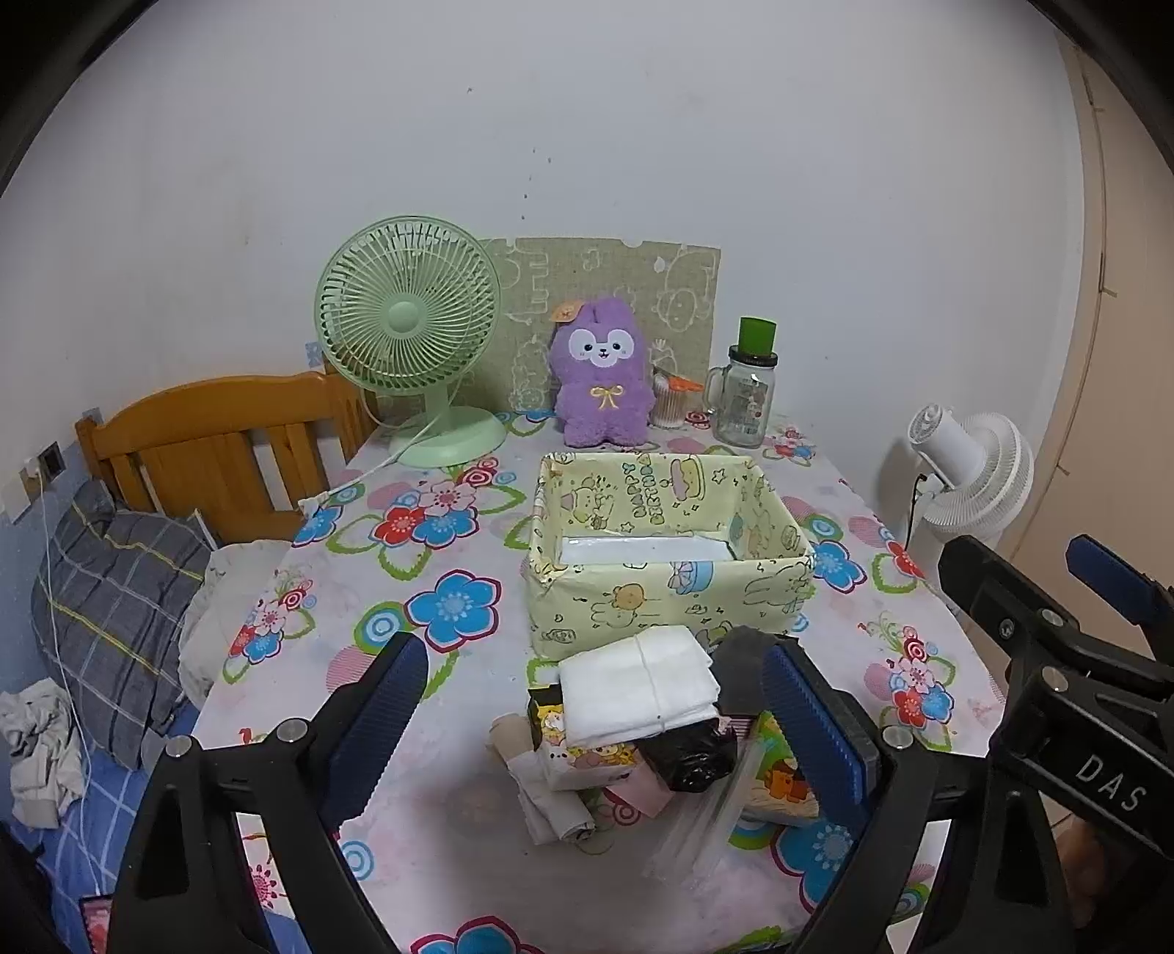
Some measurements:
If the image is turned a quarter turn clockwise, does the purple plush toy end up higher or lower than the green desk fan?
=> lower
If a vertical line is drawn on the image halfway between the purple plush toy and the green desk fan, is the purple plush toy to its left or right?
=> right
